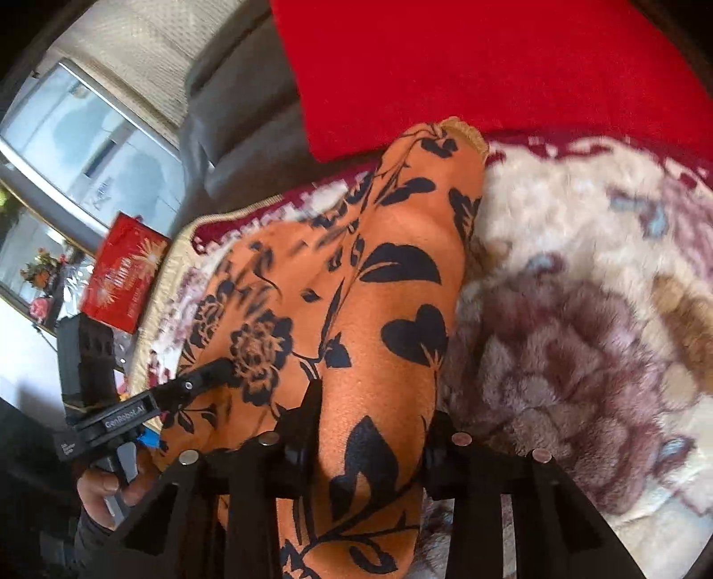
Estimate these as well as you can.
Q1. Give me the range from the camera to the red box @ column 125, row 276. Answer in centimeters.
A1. 57.2

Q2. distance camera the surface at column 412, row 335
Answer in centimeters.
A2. 9.2

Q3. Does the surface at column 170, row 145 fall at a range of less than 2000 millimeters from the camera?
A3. Yes.

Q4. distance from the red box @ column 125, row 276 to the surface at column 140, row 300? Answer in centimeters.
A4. 8.6

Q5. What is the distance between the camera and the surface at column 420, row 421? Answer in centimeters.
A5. 8.1

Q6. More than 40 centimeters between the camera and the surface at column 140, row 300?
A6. Yes.

